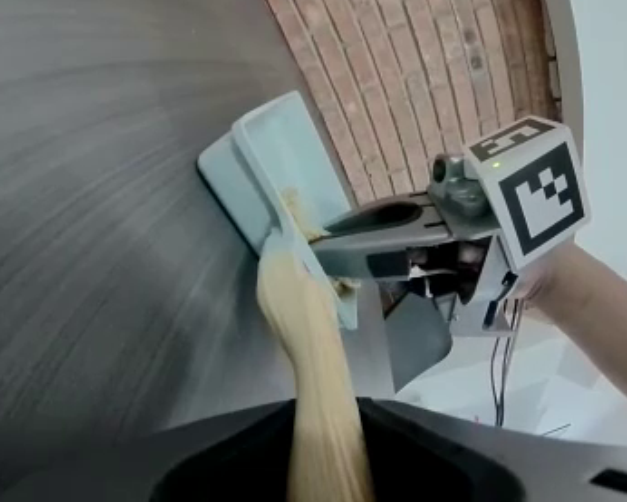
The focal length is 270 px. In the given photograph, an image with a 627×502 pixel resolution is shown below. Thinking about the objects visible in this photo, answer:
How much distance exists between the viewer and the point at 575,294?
0.162 metres

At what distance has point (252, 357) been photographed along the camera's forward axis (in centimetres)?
13.3

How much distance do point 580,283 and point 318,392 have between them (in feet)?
0.719

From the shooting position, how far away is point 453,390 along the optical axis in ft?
3.497

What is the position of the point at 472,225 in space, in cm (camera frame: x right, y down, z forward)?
(9.6, -1.6, 15.2)

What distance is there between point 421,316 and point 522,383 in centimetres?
85.3

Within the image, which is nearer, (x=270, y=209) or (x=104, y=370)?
(x=104, y=370)

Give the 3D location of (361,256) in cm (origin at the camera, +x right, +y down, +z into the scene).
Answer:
(3.2, 0.3, 18.2)

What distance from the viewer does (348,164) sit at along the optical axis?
0.753 metres

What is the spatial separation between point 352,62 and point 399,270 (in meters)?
0.641

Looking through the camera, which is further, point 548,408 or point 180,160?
point 548,408

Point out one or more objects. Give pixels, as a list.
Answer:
- pan (269, 165)

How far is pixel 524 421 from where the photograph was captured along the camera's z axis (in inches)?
51.06

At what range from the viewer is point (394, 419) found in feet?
0.244

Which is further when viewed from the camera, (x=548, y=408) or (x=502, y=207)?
(x=548, y=408)

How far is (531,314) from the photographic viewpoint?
1.012 meters

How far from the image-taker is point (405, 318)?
80.6 cm

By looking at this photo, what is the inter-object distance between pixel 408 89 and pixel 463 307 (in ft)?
2.117
